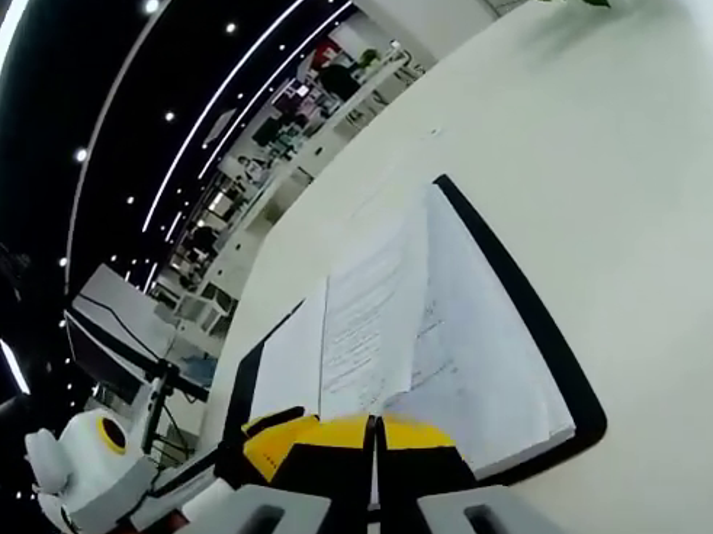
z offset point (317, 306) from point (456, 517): 34 centimetres
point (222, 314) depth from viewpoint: 300 centimetres
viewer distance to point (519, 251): 20 centimetres
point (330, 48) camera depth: 528 centimetres
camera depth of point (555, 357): 13 centimetres
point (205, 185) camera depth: 563 centimetres
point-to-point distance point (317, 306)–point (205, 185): 632 centimetres
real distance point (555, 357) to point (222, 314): 327 centimetres
